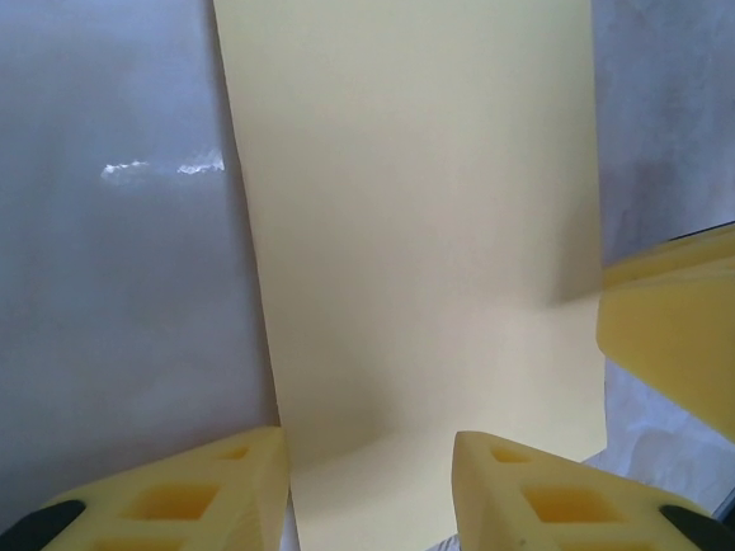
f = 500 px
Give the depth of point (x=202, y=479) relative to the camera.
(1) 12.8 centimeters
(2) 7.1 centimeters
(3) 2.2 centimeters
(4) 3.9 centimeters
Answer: (2)
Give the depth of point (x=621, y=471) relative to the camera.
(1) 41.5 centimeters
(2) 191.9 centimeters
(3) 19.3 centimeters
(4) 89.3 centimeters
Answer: (3)
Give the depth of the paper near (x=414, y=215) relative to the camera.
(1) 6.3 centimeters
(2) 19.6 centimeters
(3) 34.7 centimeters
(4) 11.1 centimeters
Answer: (4)
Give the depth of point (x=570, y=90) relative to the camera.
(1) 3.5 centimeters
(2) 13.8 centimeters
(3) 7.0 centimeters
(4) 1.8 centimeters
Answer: (2)
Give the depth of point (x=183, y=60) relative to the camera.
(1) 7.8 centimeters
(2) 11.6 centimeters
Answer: (1)
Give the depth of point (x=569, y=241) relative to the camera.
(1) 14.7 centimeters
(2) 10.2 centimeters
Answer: (1)
